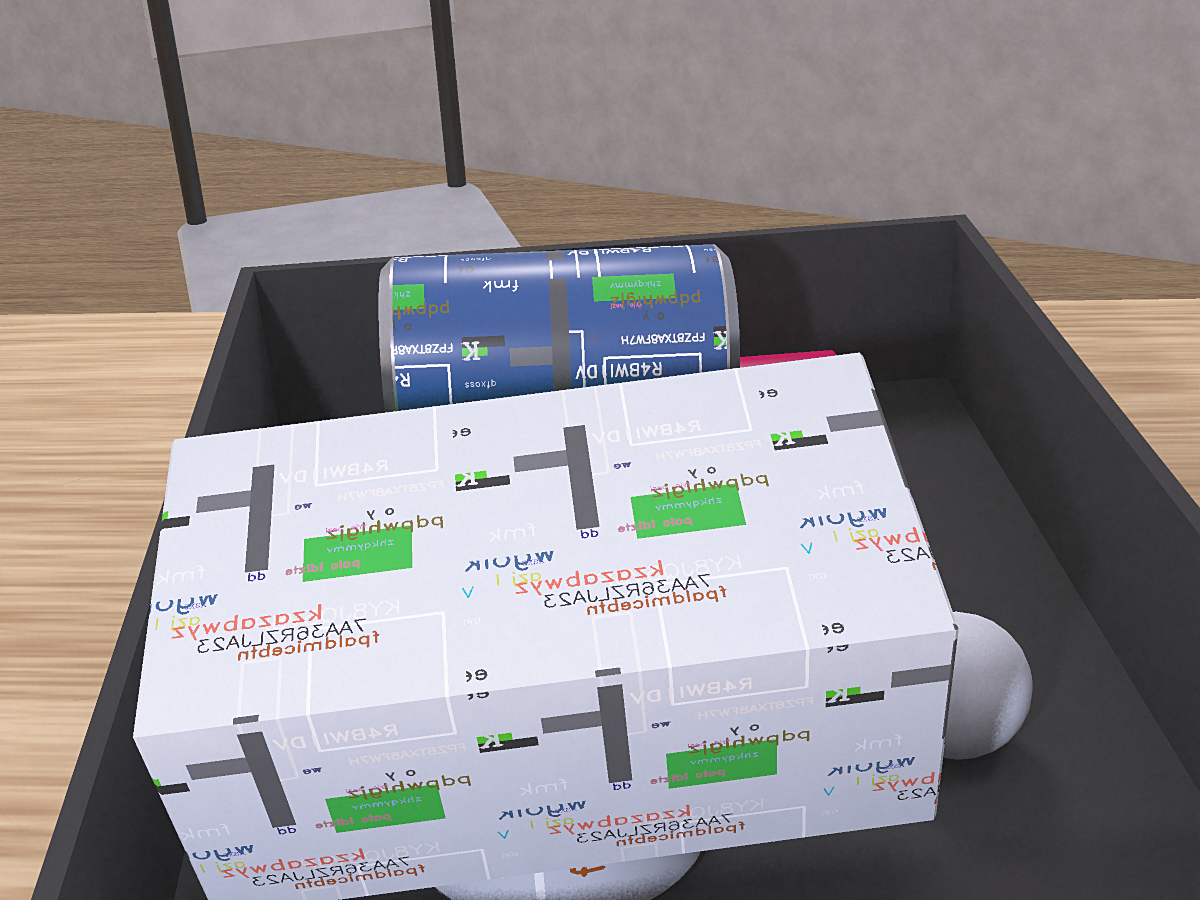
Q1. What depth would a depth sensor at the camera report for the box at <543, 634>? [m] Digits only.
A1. 0.355

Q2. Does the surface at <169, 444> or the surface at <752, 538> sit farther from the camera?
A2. surface at <169, 444>

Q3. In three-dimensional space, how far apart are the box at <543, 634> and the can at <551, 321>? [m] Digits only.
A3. 0.202

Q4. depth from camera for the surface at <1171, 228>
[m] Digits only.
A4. 3.136

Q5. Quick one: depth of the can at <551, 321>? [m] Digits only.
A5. 0.538

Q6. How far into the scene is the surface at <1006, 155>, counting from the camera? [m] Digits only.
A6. 3.231

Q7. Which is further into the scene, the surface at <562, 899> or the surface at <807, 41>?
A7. surface at <807, 41>

